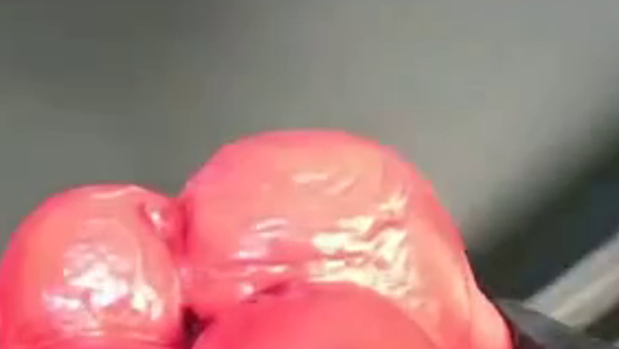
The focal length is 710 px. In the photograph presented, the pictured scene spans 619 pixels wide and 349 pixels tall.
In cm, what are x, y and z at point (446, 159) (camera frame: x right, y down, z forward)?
(3.4, -0.4, 18.4)

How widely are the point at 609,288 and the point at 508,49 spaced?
0.090 meters

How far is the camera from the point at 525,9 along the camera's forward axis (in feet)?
0.535

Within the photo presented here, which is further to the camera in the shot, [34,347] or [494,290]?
[494,290]

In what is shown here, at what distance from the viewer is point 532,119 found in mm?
185

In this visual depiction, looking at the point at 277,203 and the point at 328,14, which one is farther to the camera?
the point at 328,14

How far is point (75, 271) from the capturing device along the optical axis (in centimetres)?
7.0

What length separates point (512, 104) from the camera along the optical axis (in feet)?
0.588

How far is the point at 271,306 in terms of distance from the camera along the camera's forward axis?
0.066 m

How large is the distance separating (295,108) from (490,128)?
0.052 m

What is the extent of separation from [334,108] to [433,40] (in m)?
0.026

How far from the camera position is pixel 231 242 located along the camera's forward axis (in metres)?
0.073

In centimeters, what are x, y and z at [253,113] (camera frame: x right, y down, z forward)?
(-1.3, -1.3, 15.8)

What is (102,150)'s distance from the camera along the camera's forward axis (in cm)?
15.1

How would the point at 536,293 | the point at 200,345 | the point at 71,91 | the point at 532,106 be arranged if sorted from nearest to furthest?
the point at 200,345 < the point at 71,91 < the point at 532,106 < the point at 536,293

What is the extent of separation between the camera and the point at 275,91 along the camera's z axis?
156 mm

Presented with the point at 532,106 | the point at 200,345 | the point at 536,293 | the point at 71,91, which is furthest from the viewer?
the point at 536,293

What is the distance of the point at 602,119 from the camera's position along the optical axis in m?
0.192

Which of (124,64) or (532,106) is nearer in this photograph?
(124,64)

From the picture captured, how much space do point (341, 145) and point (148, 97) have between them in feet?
0.247

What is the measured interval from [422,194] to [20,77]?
0.088 metres

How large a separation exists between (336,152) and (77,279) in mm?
31

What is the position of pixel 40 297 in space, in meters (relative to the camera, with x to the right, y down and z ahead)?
(-0.027, 0.012, 0.069)
